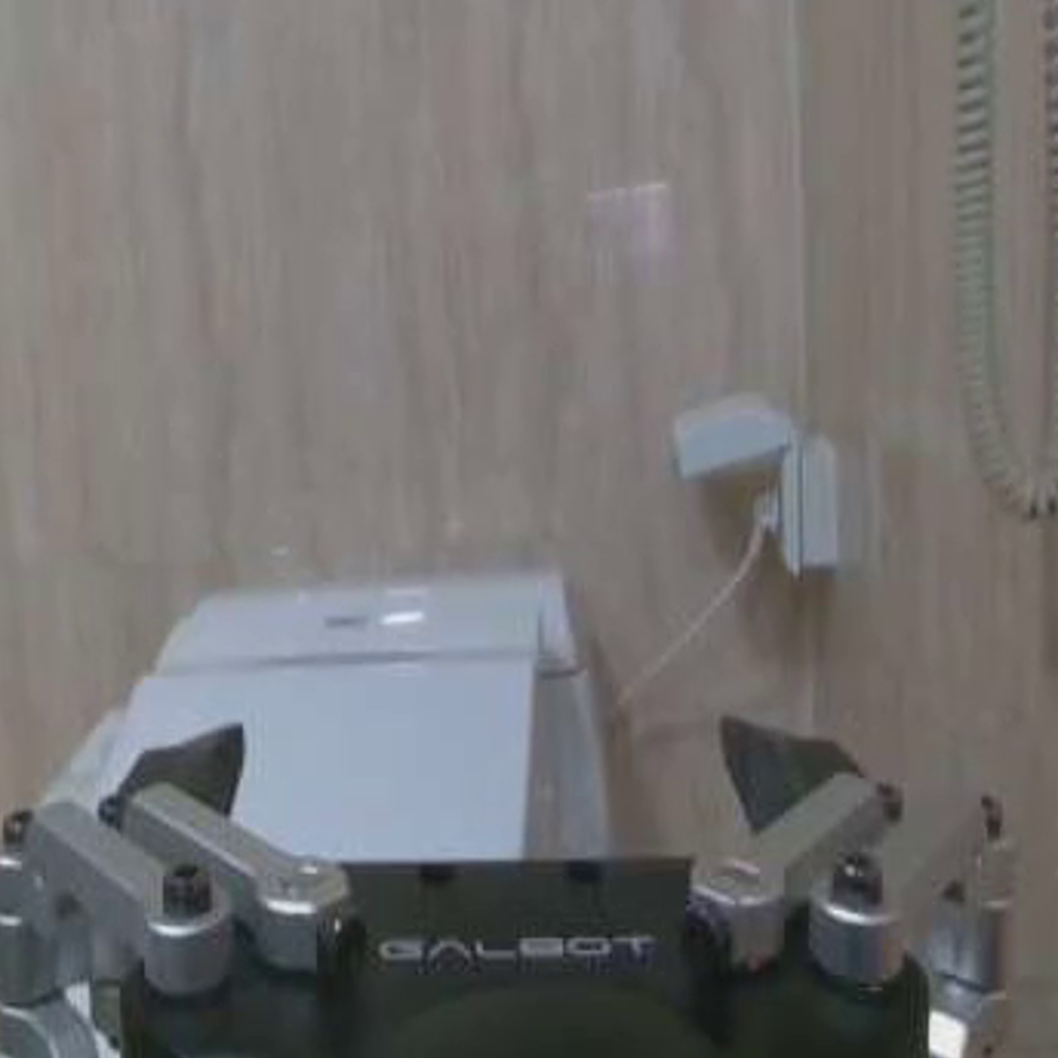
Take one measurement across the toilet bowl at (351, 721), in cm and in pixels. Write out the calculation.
Physical size ≈ 46.6 cm
Opposite edges: (119, 728), (599, 714)
Size in the image = √((599 - 119)² + (728 - 714)²) = 480 px
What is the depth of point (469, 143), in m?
1.17
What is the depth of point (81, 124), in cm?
122.9
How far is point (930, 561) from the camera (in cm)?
71.9
